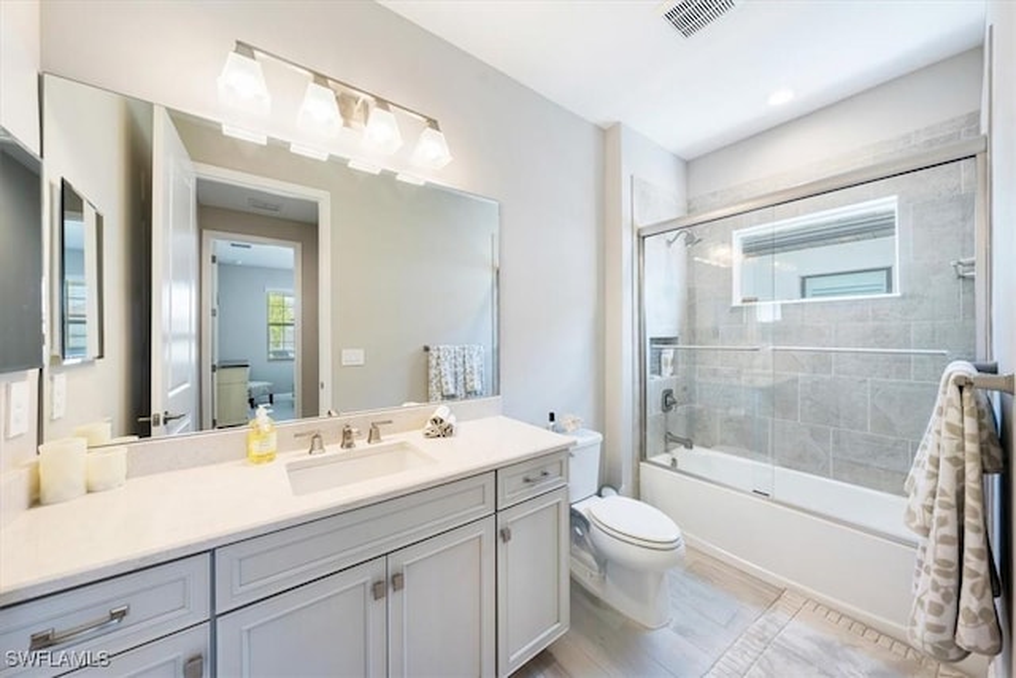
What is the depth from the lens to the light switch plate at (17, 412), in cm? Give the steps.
Edge pixels: (19, 381), (18, 436)
True size across the line of sight ~ 12.9 cm
Apparent size = sqrt((19 - 18)**2 + (436 - 381)**2) = 55 px
Focal length ~ 380 px
Distance from the camera = focal length * true size / apparent size = 380 * 12.9 / 55 = 89.1 cm
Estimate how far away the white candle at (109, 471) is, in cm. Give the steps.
Edge pixels: (106, 447), (105, 490)
True size across the line of sight ~ 11.6 cm
Apparent size = sqrt((106 - 105)**2 + (490 - 447)**2) = 43 px
Distance from the camera = focal length * true size / apparent size = 380 * 11.6 / 43 = 102.5 cm
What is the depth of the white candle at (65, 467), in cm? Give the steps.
Edge pixels: (62, 438), (62, 502)
True size across the line of sight ~ 15.5 cm
Apparent size = 502 - 438 = 64 px
Distance from the camera = focal length * true size / apparent size = 380 * 15.5 / 64 = 92.0 cm
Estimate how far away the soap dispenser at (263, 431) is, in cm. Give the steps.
Edge pixels: (260, 405), (260, 464)
True size across the line of sight ~ 19.6 cm
Apparent size = 464 - 405 = 59 px
Distance from the camera = focal length * true size / apparent size = 380 * 19.6 / 59 = 126.2 cm
